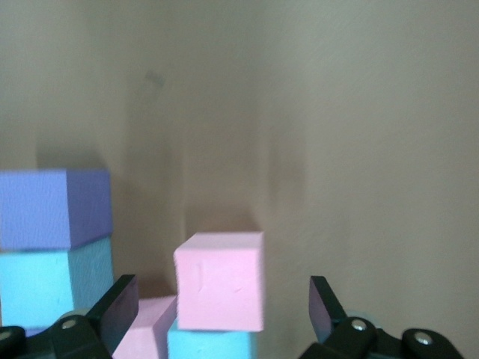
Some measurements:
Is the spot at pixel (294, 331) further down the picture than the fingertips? Yes.
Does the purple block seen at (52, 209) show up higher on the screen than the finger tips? Yes.
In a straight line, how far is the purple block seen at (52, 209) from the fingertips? 0.147 meters.
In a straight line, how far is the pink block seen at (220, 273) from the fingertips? 0.037 meters.
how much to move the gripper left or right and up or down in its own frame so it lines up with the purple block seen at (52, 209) 0.131 meters left and 0.038 meters up.
